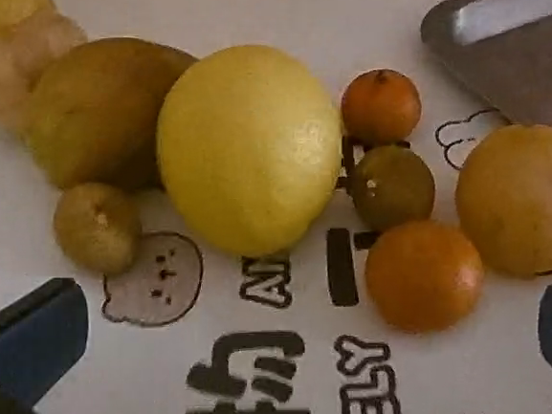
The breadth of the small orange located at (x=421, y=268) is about 3.1 cm.
